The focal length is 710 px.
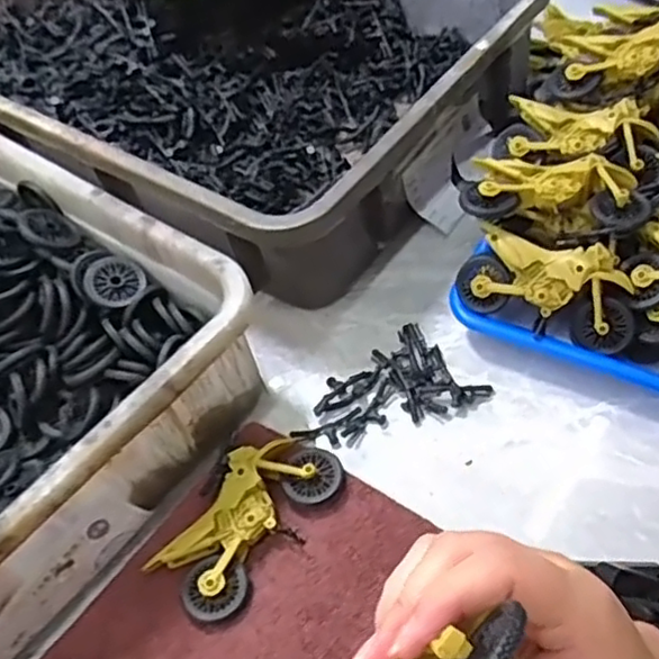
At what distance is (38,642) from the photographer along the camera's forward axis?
1.389 feet

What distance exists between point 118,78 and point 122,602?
17.26 inches

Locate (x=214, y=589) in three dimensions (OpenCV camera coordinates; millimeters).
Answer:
(-63, 146, 400)

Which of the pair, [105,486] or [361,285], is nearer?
[105,486]

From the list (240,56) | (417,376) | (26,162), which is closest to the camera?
(417,376)

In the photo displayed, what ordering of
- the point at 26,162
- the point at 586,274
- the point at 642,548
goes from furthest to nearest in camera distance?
the point at 26,162, the point at 586,274, the point at 642,548

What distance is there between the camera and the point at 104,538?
0.42m

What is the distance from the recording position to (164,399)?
0.40 meters

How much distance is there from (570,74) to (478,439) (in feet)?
0.88

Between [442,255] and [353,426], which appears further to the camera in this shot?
[442,255]

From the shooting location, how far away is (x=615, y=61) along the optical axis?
1.605 ft

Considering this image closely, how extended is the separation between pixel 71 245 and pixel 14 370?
0.09 metres

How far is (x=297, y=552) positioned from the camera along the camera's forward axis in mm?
419

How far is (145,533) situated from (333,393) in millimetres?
145

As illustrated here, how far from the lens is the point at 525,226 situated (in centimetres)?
48.0

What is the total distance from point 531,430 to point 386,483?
100 millimetres

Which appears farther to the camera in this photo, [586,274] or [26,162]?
[26,162]

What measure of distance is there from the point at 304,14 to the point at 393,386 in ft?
1.23

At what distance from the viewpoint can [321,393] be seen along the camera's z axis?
0.49 meters

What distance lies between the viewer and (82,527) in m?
0.41

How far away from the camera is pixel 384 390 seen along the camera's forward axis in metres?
0.48

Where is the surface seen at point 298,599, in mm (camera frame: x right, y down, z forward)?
(-17, 154, 399)

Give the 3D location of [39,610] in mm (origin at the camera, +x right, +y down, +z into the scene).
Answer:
(-158, 157, 412)
